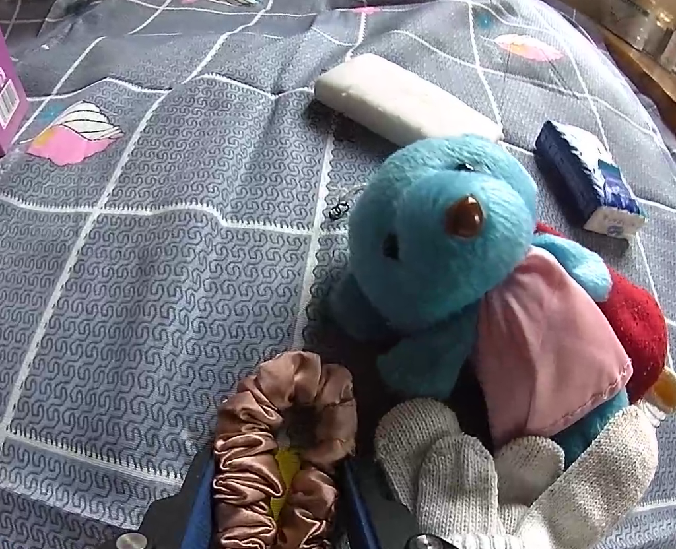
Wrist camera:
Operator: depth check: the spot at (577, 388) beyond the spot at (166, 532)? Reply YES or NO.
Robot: YES.
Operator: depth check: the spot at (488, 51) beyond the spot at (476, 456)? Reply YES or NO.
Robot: YES.
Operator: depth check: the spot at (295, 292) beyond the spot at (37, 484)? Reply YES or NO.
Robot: YES.
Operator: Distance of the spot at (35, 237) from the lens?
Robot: 14.8 cm.
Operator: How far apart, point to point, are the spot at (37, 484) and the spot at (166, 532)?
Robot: 6.7 cm.
